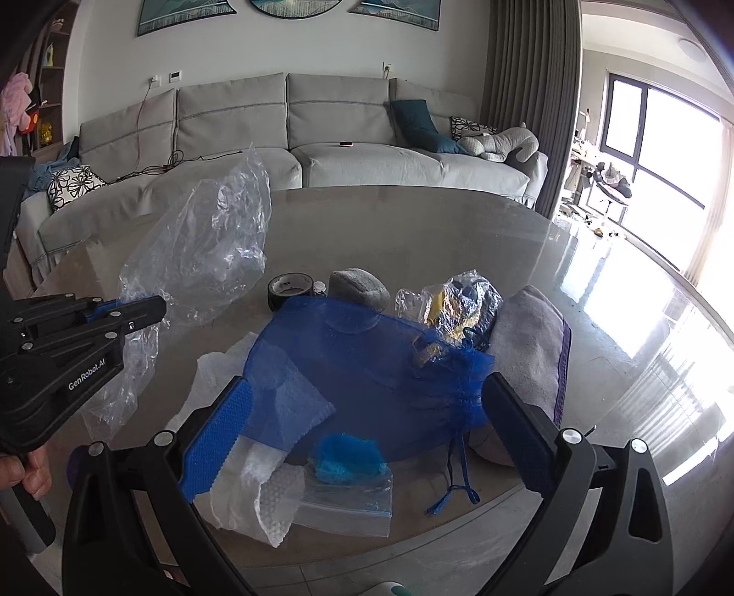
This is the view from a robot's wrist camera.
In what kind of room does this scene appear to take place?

The scene appears to take place in a living room.

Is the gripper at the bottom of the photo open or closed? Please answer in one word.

Open

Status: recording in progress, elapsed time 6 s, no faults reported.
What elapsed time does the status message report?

6 s

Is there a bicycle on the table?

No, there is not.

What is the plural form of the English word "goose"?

Geese

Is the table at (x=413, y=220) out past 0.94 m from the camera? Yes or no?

no

